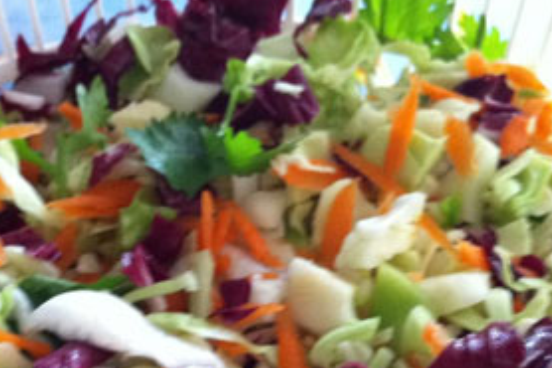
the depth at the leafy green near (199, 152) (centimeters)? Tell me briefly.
Around 41.9 cm.

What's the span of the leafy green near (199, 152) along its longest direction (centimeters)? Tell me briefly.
Approximately 4.1 cm.

